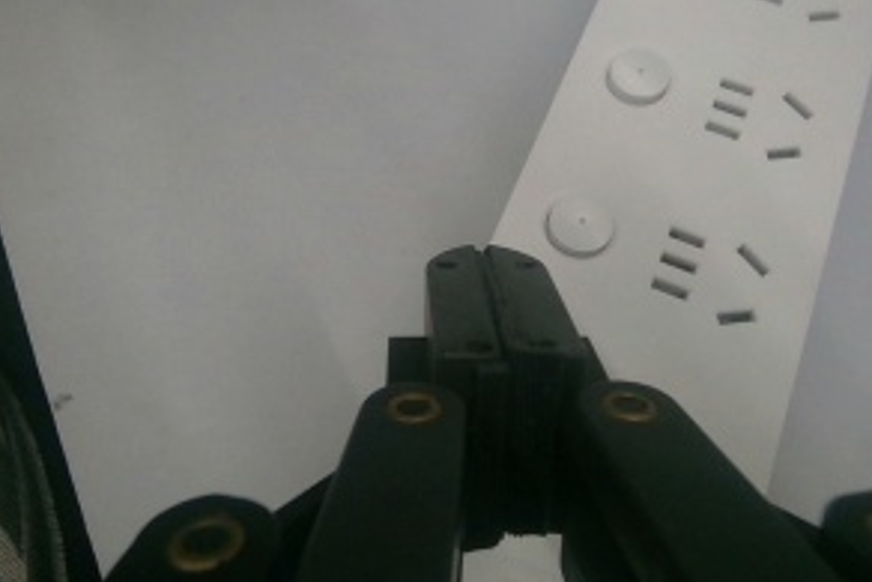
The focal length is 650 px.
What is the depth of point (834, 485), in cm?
15.3
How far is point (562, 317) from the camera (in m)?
0.08
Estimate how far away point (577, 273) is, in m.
0.14
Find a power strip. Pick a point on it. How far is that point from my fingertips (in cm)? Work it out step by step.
Where the fingertips would meet: pixel (459, 297), depth ≈ 11.2 cm
Power strip: pixel (700, 123), depth ≈ 15.3 cm
Forward = object depth - fingertip depth = 15.3 - 11.2 = 4.1 cm
Right of the fingertips ≈ 6.0 cm
Down from the fingertips ≈ -3.9 cm
Total distance = √(forward² + right² + down²) = √(4.1² + 6.0² + (-3.9)²) = 8.2 cm
